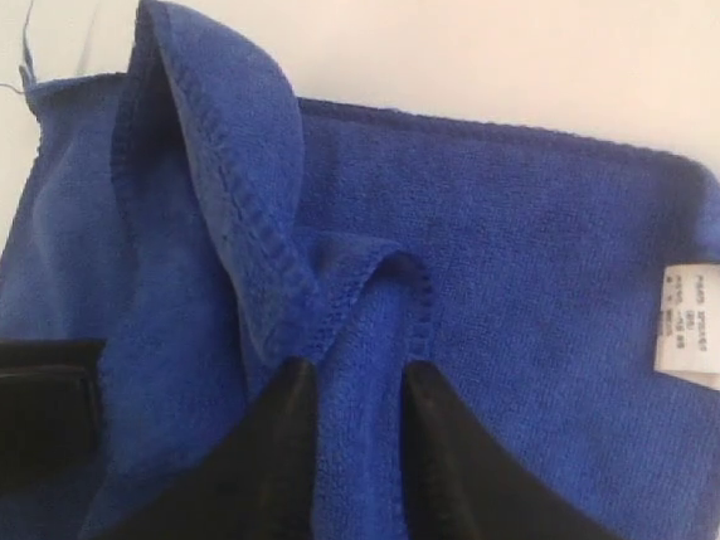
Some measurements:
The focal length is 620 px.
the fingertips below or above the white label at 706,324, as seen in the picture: below
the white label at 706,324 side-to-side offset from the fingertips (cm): right by 8.4
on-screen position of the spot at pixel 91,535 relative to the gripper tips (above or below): below
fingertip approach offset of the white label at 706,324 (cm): 2.9
